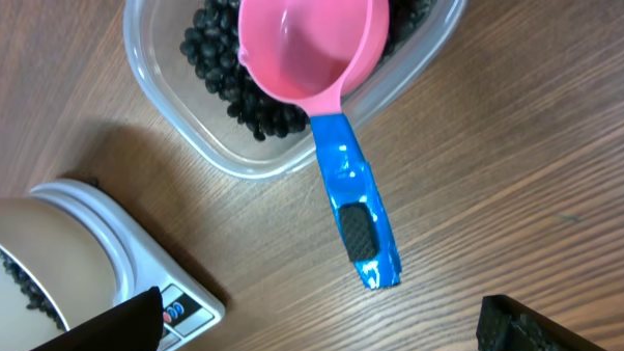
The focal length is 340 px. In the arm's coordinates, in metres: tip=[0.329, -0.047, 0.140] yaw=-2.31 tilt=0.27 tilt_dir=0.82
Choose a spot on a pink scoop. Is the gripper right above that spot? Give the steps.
Pink scoop: pixel (312, 41)
Where the gripper would land: (362, 211)
Error right in the image ≈ -0.036 m
Error up in the image ≈ 0.068 m
Image right, in the arm's axes = (cos(yaw), sin(yaw)) = (cos(-2.31), sin(-2.31)) = (-0.674, -0.739)
Image up, in the arm's axes = (-sin(yaw), cos(yaw)) = (0.739, -0.674)
Move = error right × image right + error up × image up = -0.036 × (-0.674, -0.739) + 0.068 × (0.739, -0.674) = (0.075, -0.019) m
Target = tip + move = (0.329, -0.047) + (0.075, -0.019) = (0.404, -0.066) m
Length of the move = √(0.075² + (-0.019)²) = 0.077 m
Lined up (within 0.02 m)? 0.077 ≥ 0.02, so no
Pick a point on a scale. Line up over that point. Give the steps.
Scale: pixel (146, 269)
Where the gripper would land: (362, 211)
Error right in the image ≈ -0.216 m
Error up in the image ≈ -0.135 m
Image right, in the arm's axes = (cos(yaw), sin(yaw)) = (cos(-2.31), sin(-2.31)) = (-0.674, -0.739)
Image up, in the arm's axes = (-sin(yaw), cos(yaw)) = (0.739, -0.674)
Move = error right × image right + error up × image up = -0.216 × (-0.674, -0.739) + (-0.135) × (0.739, -0.674) = (0.046, 0.251) m
Target = tip + move = (0.329, -0.047) + (0.046, 0.251) = (0.375, 0.204) m
Length of the move = √(0.046² + 0.251²) = 0.255 m
Lined up already (within 0.02 m)? 0.255 ≥ 0.02, so no
